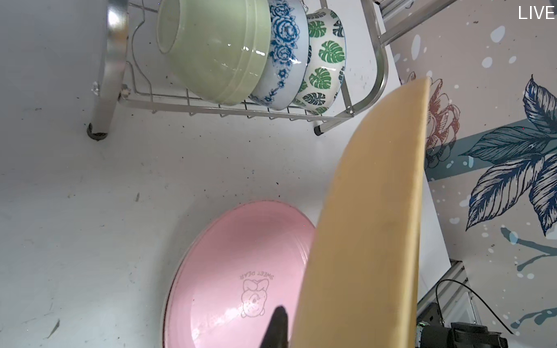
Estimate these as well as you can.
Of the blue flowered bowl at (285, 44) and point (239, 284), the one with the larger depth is point (239, 284).
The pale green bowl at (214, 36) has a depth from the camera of 22 centimeters.
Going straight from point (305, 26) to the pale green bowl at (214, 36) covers 9 centimeters.
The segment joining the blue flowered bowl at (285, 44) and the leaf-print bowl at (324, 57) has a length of 6 centimeters.
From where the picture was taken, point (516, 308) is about 64 centimeters away.
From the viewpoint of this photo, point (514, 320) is 64 centimeters away.
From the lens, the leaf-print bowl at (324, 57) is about 29 centimeters away.
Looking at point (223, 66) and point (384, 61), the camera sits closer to point (223, 66).
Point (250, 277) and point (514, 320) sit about 74 centimeters from each other.
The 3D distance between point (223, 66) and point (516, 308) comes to 85 centimeters.
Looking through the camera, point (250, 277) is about 31 centimeters away.
